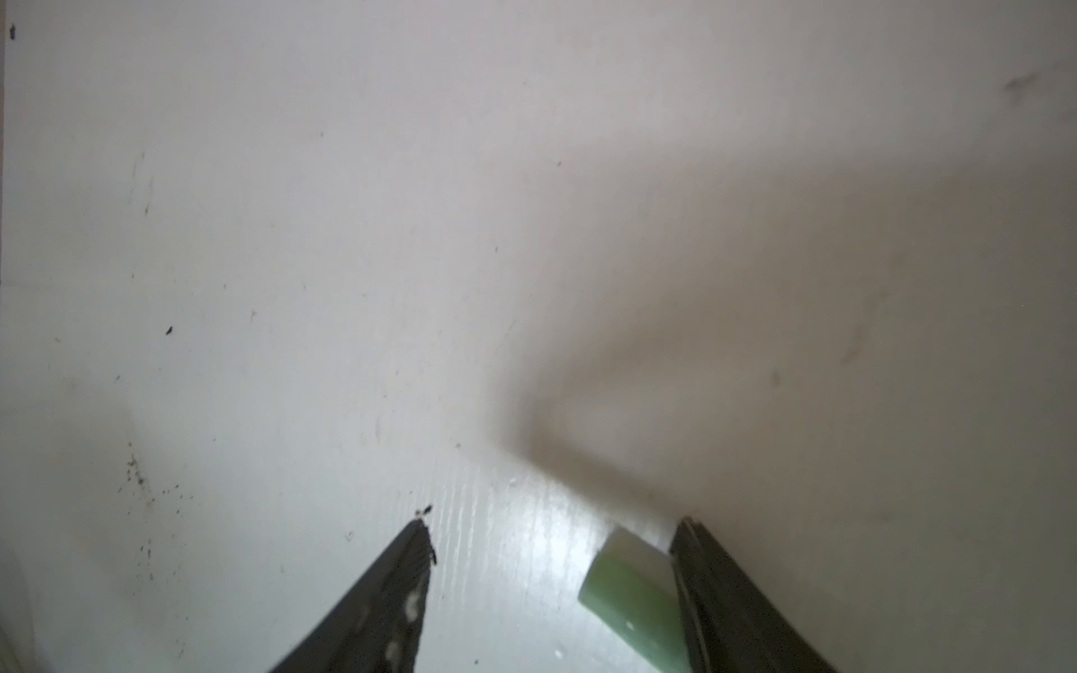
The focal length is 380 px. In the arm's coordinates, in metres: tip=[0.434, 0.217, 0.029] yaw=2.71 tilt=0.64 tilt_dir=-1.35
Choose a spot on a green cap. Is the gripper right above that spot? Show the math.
Green cap: pixel (630, 588)
Going straight down, the gripper lands at: (575, 509)
Gap right in the picture ≈ 0.017 m
Gap up in the picture ≈ -0.014 m
Picture right, in the arm's axes = (cos(yaw), sin(yaw)) = (cos(2.71), sin(2.71)) = (-0.908, 0.418)
Picture up, in the arm's axes = (-sin(yaw), cos(yaw)) = (-0.418, -0.908)
Move = gap right × picture right + gap up × picture up = 0.017 × (-0.908, 0.418) + (-0.014) × (-0.418, -0.908) = (-0.010, 0.020) m
Target = tip + move = (0.434, 0.217) + (-0.010, 0.020) = (0.424, 0.237) m
Distance to move = √((-0.010)² + 0.020²) = 0.022 m
Lined up (within 0.02 m)? 0.022 ≥ 0.02, so no
